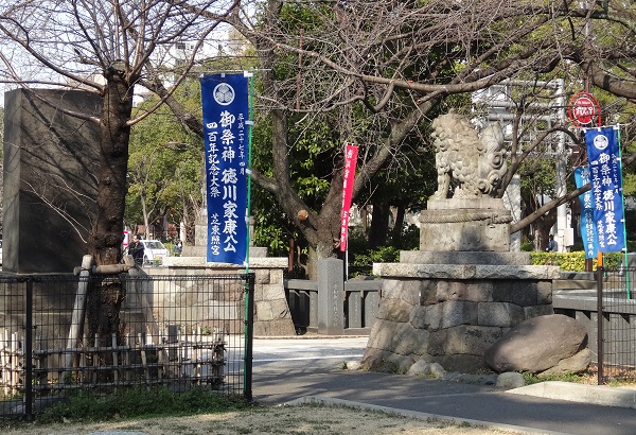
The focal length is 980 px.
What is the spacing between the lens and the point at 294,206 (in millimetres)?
22766

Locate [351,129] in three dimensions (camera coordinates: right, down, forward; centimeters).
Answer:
(68, -178, 2005)

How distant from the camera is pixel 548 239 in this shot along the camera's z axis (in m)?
55.9

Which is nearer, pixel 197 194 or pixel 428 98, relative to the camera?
pixel 428 98

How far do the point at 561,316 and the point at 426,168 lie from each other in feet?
45.1

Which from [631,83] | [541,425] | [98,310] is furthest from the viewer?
[631,83]

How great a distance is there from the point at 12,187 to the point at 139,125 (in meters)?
31.1

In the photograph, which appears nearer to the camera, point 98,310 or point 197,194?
point 98,310

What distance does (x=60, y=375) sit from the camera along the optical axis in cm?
1006

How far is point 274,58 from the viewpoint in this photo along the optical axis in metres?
19.5

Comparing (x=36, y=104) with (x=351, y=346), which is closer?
(x=36, y=104)

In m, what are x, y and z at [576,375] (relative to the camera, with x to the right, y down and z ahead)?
(3.29, 2.01, 12.53)

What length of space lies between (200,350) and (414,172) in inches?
538

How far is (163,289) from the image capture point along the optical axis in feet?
60.1

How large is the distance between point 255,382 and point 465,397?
324 centimetres

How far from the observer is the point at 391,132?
21.5 m

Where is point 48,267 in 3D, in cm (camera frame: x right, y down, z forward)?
(-337, 63, 1228)

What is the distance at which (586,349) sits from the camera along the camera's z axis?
12.6 metres

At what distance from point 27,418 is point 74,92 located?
4.46 meters

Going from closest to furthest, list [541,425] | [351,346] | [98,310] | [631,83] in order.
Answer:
1. [541,425]
2. [98,310]
3. [631,83]
4. [351,346]

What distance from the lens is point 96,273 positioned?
1055 centimetres

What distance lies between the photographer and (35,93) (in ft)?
37.3

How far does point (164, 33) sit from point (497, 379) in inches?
227
